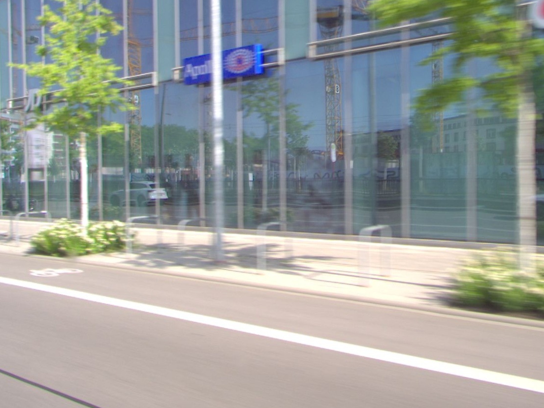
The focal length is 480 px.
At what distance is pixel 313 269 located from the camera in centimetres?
886

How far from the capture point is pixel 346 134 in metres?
11.8

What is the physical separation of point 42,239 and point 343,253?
6883 millimetres

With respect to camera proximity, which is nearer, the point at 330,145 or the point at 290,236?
the point at 290,236

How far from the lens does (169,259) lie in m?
10.4

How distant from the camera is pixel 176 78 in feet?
50.4

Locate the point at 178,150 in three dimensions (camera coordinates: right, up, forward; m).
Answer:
(-12.66, 7.10, 67.32)

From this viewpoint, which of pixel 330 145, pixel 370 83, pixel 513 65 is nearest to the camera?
pixel 513 65

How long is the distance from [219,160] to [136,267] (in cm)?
253

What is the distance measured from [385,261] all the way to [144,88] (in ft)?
37.0

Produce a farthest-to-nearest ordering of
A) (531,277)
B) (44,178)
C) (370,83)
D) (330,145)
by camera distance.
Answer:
(330,145)
(44,178)
(370,83)
(531,277)

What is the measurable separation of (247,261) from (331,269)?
193 centimetres

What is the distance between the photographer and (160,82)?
623 inches

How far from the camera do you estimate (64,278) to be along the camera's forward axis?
8.47 m

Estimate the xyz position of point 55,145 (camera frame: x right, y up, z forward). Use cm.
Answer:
(-928, 243, 2173)

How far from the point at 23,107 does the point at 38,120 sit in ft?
31.9

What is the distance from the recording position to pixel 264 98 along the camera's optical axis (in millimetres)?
18614

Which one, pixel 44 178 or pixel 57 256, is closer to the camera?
pixel 57 256

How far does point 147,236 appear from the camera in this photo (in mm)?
14152

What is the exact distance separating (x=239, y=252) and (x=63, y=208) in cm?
1337

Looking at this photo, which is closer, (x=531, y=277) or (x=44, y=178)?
(x=531, y=277)

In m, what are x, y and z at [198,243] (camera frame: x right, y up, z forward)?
(-1.83, -0.96, 12.46)

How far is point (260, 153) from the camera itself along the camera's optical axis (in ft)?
58.8
